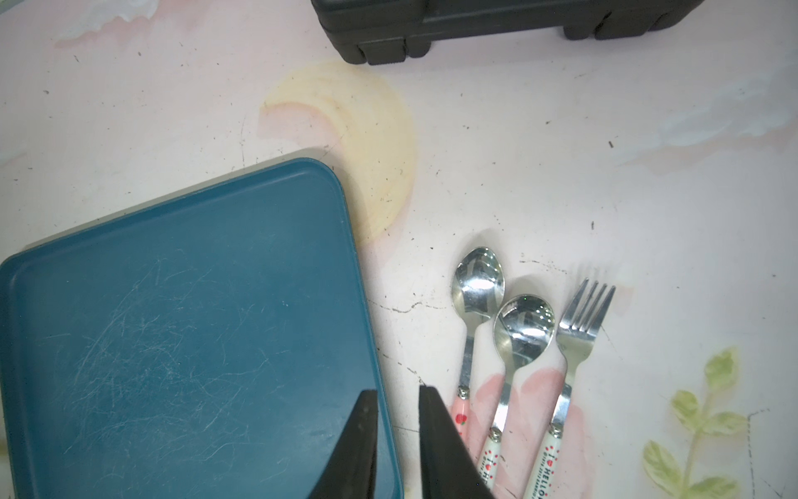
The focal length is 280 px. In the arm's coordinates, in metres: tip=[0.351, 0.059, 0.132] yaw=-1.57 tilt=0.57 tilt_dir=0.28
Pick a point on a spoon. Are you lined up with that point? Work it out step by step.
Spoon: at (525, 324)
Going straight down, the gripper lands at: (424, 330)
Gap right in the picture ~ 0.065 m
Gap up in the picture ~ 0.010 m
Picture right, in the arm's axes = (cos(yaw), sin(yaw)) = (cos(-1.57), sin(-1.57)) = (0.001, -1.000)
Picture up, in the arm's axes = (-sin(yaw), cos(yaw)) = (1.000, 0.001)
Move = gap right * picture right + gap up * picture up = 0.065 * (0.001, -1.000) + 0.010 * (1.000, 0.001) = (0.010, -0.065) m
Target = tip + move = (0.351, 0.059) + (0.010, -0.065) = (0.361, -0.006) m
Length of the move = sqrt(0.010**2 + (-0.065)**2) = 0.066 m
Lined up (within 0.02 m)? 0.066 >= 0.02, so no
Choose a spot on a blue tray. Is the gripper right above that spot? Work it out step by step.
Blue tray: at (189, 364)
Going straight down, the gripper lands at: (424, 330)
Gap right in the picture ~ -0.203 m
Gap up in the picture ~ -0.035 m
Picture right, in the arm's axes = (cos(yaw), sin(yaw)) = (cos(-1.57), sin(-1.57)) = (0.001, -1.000)
Picture up, in the arm's axes = (-sin(yaw), cos(yaw)) = (1.000, 0.001)
Move = gap right * picture right + gap up * picture up = -0.203 * (0.001, -1.000) + (-0.035) * (1.000, 0.001) = (-0.035, 0.203) m
Target = tip + move = (0.351, 0.059) + (-0.035, 0.203) = (0.316, 0.262) m
Length of the move = sqrt((-0.035)**2 + 0.203**2) = 0.206 m
Lined up (within 0.02 m)? 0.206 >= 0.02, so no
